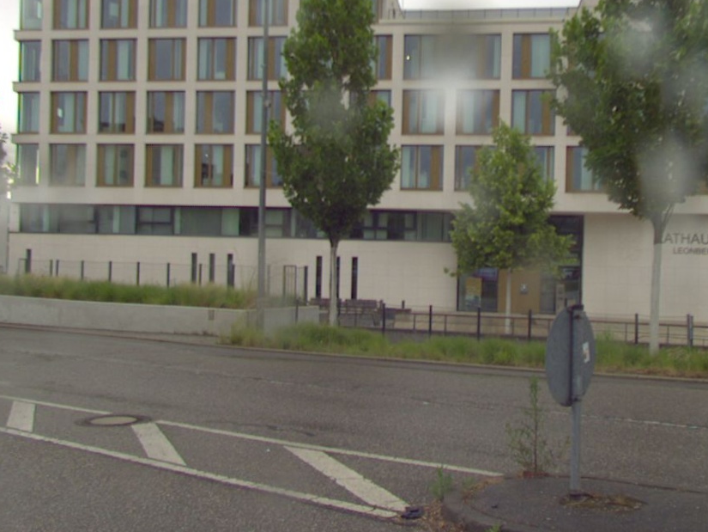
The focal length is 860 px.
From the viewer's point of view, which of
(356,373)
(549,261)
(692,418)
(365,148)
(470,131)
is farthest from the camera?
(470,131)

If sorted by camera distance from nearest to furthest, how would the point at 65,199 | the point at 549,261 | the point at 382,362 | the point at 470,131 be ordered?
the point at 382,362 < the point at 549,261 < the point at 470,131 < the point at 65,199

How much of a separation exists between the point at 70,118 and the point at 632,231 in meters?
35.9

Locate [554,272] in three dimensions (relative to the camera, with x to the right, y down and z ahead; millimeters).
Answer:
(6596, 211, 28066)

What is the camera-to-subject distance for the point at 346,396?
1082 centimetres

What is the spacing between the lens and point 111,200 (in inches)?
2142

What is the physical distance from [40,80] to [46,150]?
4447 millimetres

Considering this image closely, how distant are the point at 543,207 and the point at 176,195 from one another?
30721 mm

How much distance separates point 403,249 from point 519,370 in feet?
130

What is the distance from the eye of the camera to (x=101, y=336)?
20.3 m

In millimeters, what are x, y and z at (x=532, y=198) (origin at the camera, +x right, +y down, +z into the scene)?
(5989, -2166, 28538)

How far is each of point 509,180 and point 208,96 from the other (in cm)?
3049

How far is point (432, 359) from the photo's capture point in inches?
583

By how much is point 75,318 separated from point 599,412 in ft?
51.6

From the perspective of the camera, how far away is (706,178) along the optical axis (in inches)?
585

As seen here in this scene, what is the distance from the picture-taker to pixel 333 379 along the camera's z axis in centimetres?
1265

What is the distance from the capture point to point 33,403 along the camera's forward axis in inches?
401

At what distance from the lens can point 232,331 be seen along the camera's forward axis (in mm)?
17938

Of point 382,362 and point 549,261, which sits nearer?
point 382,362

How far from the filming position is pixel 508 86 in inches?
1989

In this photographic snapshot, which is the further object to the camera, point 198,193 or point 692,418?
point 198,193

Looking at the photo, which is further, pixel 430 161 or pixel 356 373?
pixel 430 161

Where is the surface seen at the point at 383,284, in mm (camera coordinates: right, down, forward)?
(1834, 1117, 53056)
